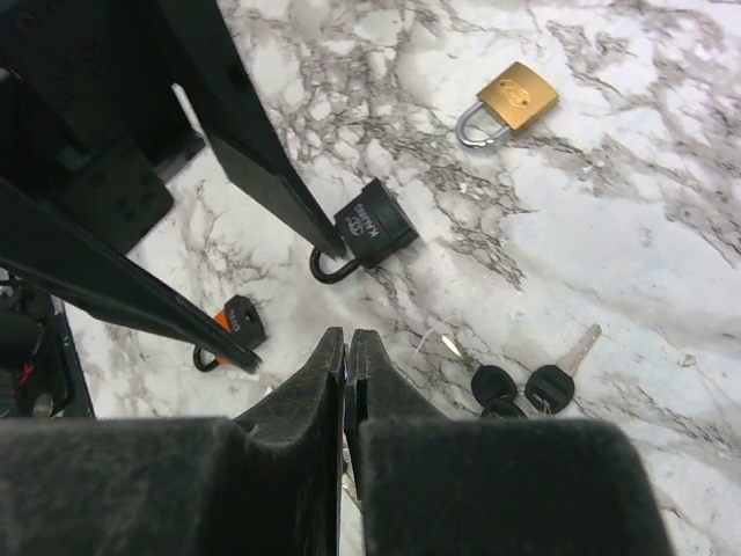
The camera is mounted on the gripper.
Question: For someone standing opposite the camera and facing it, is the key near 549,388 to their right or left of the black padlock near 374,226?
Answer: left

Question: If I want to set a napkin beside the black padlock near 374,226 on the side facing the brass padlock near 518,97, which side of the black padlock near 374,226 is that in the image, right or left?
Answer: right

